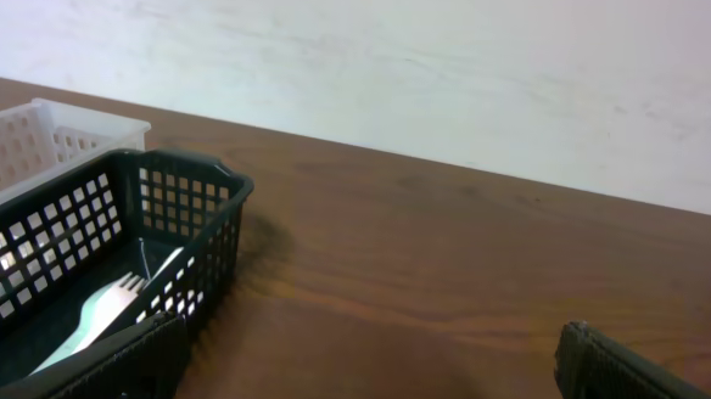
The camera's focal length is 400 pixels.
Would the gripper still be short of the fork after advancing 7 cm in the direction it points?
yes
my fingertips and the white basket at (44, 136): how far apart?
43.0 cm
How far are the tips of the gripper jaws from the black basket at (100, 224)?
32.4 cm
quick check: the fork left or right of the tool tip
left
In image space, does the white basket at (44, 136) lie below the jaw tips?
no
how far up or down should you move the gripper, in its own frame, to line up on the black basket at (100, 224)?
8.1 cm down
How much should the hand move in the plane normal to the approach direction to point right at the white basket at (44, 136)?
31.3 cm to the left; 2.6 cm down
